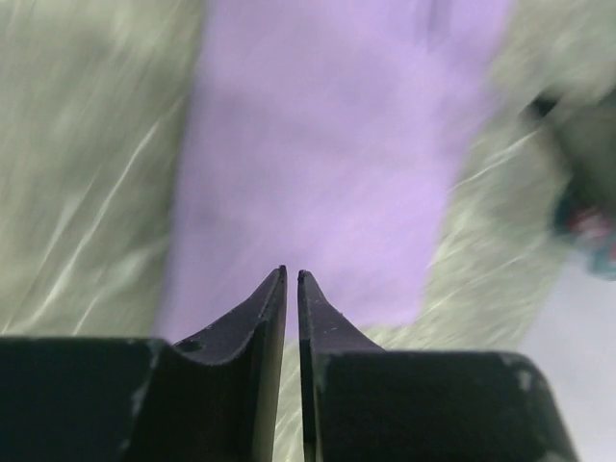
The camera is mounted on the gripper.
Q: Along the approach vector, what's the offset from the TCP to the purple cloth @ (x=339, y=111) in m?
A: 0.132 meters
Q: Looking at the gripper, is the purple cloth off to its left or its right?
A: right
